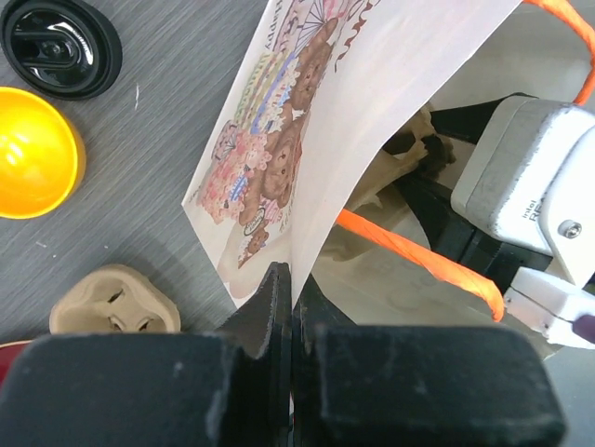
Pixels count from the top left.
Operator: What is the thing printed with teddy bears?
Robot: a paper gift bag
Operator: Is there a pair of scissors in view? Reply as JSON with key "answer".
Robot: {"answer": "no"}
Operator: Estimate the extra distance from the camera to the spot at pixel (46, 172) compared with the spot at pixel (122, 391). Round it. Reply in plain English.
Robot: The difference in camera distance, the spot at pixel (46, 172) minus the spot at pixel (122, 391), is 13 inches.
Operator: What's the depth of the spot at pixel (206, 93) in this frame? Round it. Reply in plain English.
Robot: The depth of the spot at pixel (206, 93) is 14 inches.
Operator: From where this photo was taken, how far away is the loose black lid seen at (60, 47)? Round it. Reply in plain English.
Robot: The distance from the camera to the loose black lid seen at (60, 47) is 12 inches.
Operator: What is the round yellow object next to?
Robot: It is next to a round black lid.
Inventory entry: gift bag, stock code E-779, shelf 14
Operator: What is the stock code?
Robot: E-779
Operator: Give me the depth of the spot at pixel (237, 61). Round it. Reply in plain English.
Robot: The distance from the camera to the spot at pixel (237, 61) is 14 inches.
